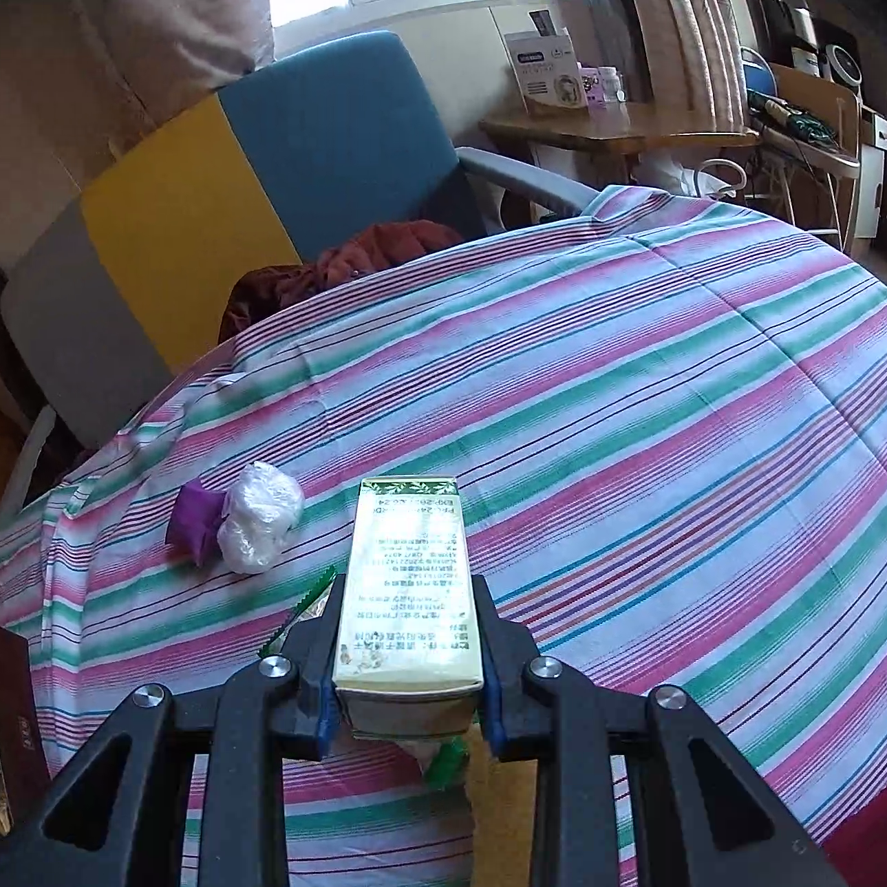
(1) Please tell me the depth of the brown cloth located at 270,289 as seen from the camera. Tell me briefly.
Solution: About 52.2 cm from the camera.
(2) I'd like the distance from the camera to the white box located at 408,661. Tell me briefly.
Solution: Approximately 8.2 cm.
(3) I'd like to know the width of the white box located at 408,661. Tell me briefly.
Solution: 3.0 cm or so.
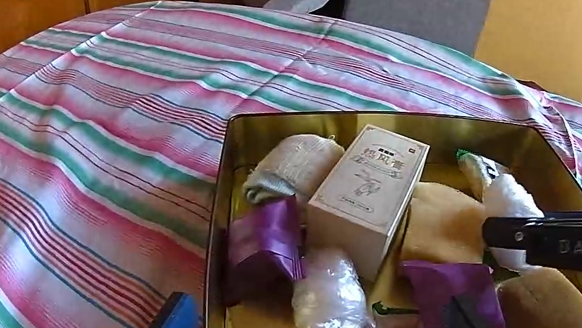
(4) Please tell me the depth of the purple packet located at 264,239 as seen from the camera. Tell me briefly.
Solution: About 20.3 cm from the camera.
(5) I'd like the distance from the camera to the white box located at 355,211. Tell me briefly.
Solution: Approximately 21.2 cm.
